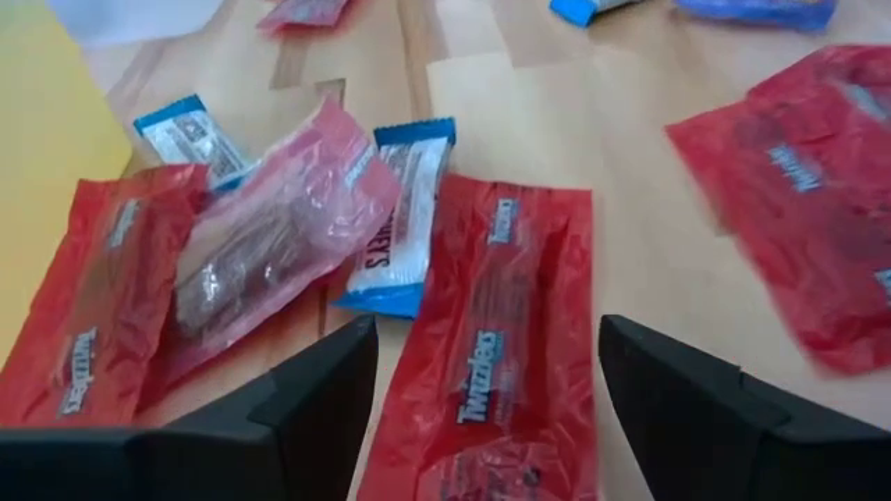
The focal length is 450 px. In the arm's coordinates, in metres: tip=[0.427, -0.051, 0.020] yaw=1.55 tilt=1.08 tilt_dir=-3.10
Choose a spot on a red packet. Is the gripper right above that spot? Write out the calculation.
Red packet: at (490, 347)
Spot straight below the gripper: (494, 364)
Gap right in the image ≈ 0.000 m
Gap up in the image ≈ 0.005 m
Image right, in the arm's axes = (cos(yaw), sin(yaw)) = (cos(1.55), sin(1.55)) = (0.021, 1.000)
Image up, in the arm's axes = (-sin(yaw), cos(yaw)) = (-1.000, 0.021)
Move = gap right × image right + gap up × image up = 0.000 × (0.021, 1.000) + 0.005 × (-1.000, 0.021) = (-0.005, 0.000) m
Goal = tip + move = (0.427, -0.051) + (-0.005, 0.000) = (0.422, -0.051) m
Length of the move = √((-0.005)² + 0.000²) = 0.005 m
Lined up (within 0.02 m)? 0.005 < 0.02, so yes
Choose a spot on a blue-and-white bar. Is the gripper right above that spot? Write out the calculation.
Blue-and-white bar: at (394, 217)
Spot straight below the gripper: (494, 364)
Gap right in the image ≈ -0.028 m
Gap up in the image ≈ 0.047 m
Image right, in the arm's axes = (cos(yaw), sin(yaw)) = (cos(1.55), sin(1.55)) = (0.021, 1.000)
Image up, in the arm's axes = (-sin(yaw), cos(yaw)) = (-1.000, 0.021)
Move = gap right × image right + gap up × image up = -0.028 × (0.021, 1.000) + 0.047 × (-1.000, 0.021) = (-0.048, -0.027) m
Goal = tip + move = (0.427, -0.051) + (-0.048, -0.027) = (0.379, -0.078) m
Length of the move = √((-0.048)² + (-0.027)²) = 0.055 m
Lined up (within 0.02 m)? 0.055 ≥ 0.02, so no
